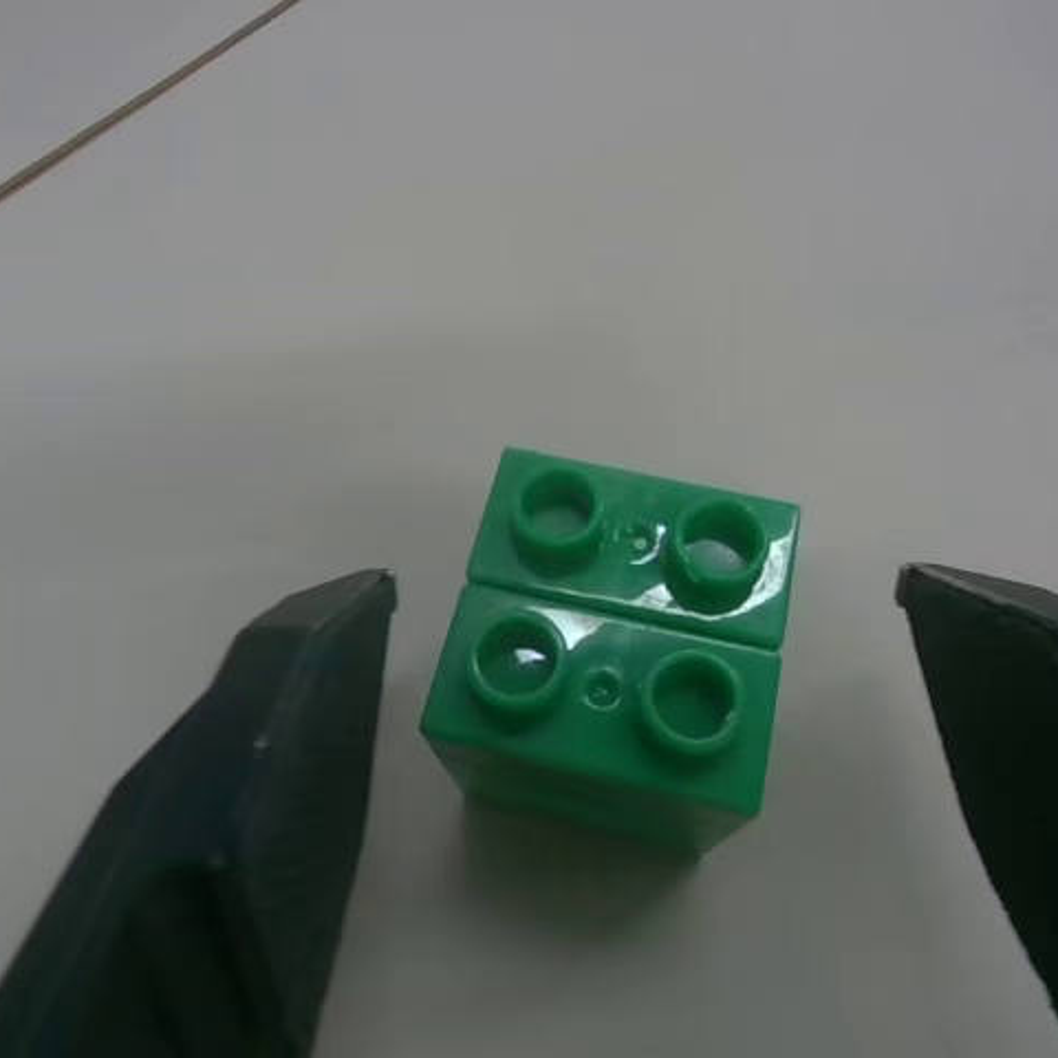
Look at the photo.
Query: Wider than 2 inches? I mean the green cube. Answer yes or no.
Result: No
Query: I want to know how far the green cube is from the camera. Write numbers in words.
Result: Three inches
